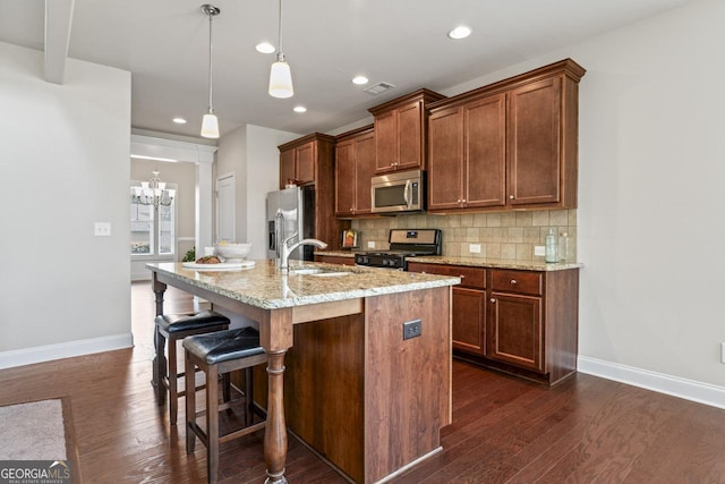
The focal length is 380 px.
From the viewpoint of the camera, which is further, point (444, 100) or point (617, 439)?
point (444, 100)

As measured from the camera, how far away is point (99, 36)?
3.05 meters

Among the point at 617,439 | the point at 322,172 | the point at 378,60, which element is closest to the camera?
the point at 617,439

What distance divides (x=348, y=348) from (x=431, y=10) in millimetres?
2363

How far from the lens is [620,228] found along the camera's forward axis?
2.87 metres

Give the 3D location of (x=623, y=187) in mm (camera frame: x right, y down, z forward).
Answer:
(1935, -403, 2848)

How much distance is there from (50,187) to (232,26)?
212 cm

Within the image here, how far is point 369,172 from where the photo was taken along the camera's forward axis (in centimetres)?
465

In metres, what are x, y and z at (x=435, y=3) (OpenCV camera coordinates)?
(0.49, -1.61, 2.60)

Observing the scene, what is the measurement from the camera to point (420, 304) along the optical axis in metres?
1.85

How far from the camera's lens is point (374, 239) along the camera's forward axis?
197 inches

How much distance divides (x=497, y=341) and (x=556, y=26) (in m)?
2.42

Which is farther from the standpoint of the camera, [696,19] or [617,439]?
[696,19]

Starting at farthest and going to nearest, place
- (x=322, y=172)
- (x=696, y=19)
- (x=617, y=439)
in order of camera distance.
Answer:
(x=322, y=172) > (x=696, y=19) > (x=617, y=439)

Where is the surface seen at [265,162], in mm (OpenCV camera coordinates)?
(-1416, -1159, 5617)

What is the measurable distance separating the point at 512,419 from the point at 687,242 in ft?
5.51

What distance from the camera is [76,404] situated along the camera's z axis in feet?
7.88

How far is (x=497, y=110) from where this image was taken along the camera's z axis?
3.27 metres

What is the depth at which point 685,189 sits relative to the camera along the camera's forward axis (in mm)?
2561

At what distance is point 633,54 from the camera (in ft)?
9.21

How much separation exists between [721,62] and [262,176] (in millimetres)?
4873

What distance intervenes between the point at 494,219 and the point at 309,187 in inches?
101

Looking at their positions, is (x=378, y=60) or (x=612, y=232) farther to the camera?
(x=378, y=60)
